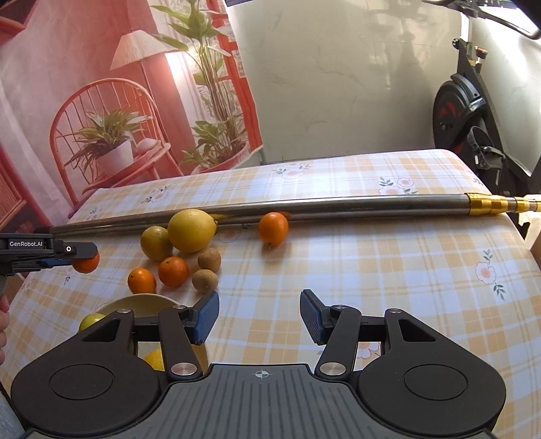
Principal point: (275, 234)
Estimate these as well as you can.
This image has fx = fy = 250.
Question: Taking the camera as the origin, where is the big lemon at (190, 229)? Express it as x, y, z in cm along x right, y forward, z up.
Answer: [-8.8, 30.5, 0.9]

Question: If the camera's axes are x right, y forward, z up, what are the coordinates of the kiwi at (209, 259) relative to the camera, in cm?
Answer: [-6.0, 28.9, -2.6]

